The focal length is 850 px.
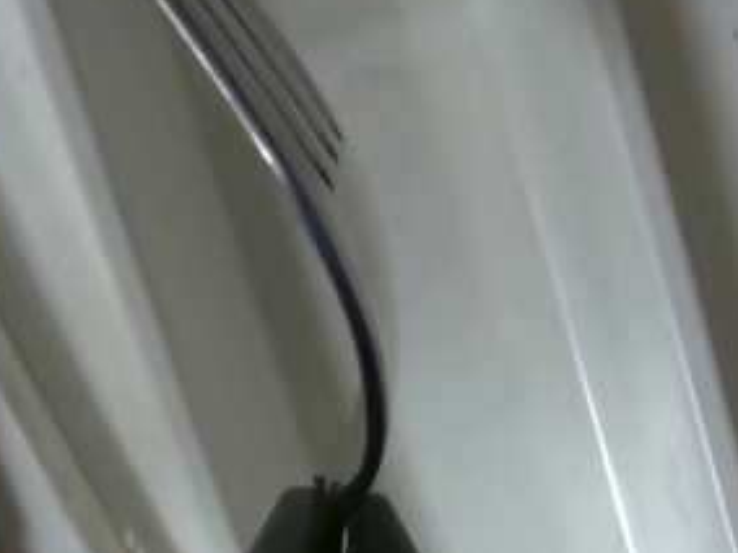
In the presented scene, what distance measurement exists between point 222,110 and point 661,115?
0.350 ft

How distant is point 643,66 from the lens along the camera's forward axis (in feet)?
0.667

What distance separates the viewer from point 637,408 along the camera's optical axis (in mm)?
215

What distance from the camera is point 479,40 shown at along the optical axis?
202mm

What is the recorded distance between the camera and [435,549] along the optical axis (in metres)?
0.228

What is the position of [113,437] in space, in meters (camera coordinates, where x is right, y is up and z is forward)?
(-0.067, -0.042, 0.219)

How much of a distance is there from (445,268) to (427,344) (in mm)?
20

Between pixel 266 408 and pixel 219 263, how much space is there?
1.48 inches

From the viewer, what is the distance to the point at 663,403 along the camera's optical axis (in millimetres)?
210

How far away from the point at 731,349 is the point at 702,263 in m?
0.023

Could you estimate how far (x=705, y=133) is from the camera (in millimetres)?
207

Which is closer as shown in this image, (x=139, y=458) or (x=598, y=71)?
(x=598, y=71)

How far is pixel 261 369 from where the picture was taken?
0.211m

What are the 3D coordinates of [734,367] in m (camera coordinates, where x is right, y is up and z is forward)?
(0.092, -0.023, 0.218)

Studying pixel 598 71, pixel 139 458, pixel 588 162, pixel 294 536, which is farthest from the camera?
pixel 139 458

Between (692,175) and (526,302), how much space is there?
51 mm

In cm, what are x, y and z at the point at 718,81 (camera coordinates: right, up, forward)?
(8.4, 4.7, 20.4)

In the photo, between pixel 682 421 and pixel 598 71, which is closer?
pixel 598 71

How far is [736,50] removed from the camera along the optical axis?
203 millimetres

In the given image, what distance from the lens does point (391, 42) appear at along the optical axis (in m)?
0.202

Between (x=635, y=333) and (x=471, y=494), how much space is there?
0.059 meters

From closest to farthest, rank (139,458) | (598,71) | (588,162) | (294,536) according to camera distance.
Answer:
1. (294,536)
2. (598,71)
3. (588,162)
4. (139,458)

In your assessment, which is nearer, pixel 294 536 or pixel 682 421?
pixel 294 536
